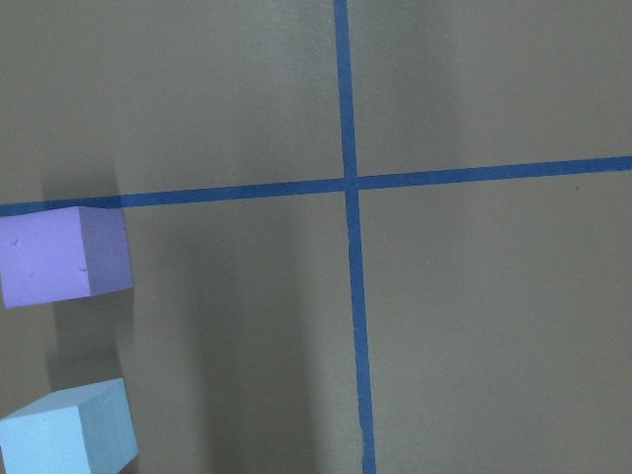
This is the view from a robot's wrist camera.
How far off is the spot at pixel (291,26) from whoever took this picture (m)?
0.352 m
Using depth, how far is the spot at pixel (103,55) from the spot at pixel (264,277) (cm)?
21.8 cm
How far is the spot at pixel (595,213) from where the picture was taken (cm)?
33.9 cm
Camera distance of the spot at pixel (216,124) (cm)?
35.6 cm
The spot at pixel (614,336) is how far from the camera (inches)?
13.3 in
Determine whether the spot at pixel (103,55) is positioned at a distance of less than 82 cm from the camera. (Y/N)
Y
